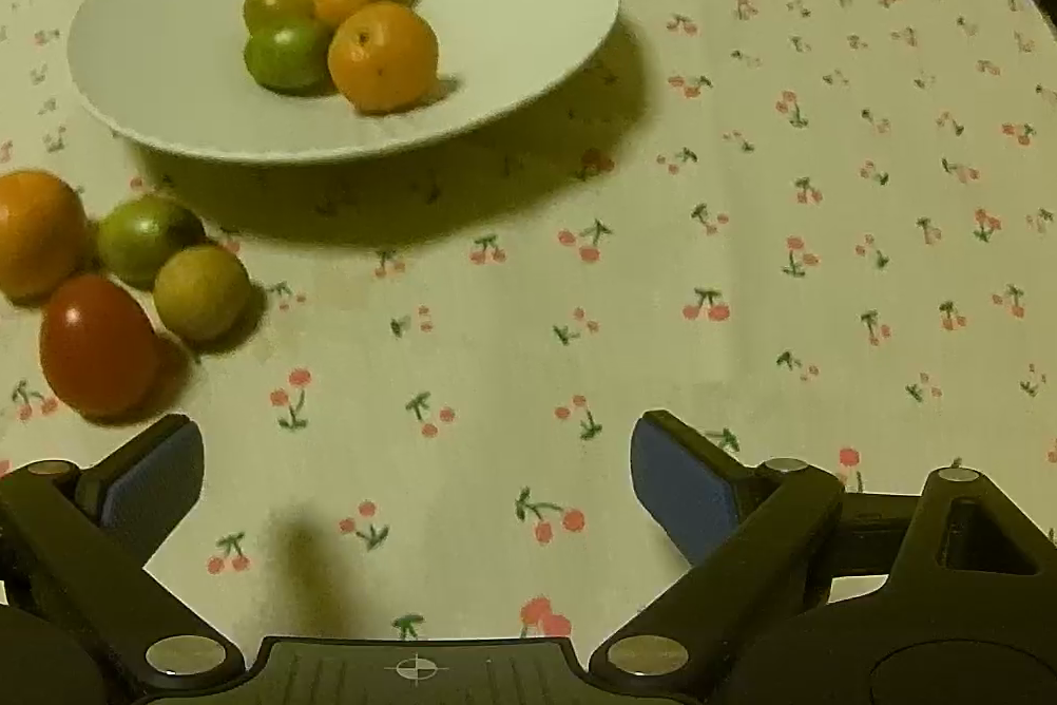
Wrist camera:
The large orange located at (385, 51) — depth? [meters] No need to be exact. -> Maybe 0.24 m.
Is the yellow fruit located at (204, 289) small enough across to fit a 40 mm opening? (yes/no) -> yes
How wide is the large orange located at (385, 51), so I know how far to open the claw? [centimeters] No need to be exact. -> About 4 cm.
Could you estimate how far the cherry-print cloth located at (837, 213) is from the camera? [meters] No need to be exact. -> Its depth is about 0.24 m.
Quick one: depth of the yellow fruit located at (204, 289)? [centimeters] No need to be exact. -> Roughly 21 cm from the viewpoint.
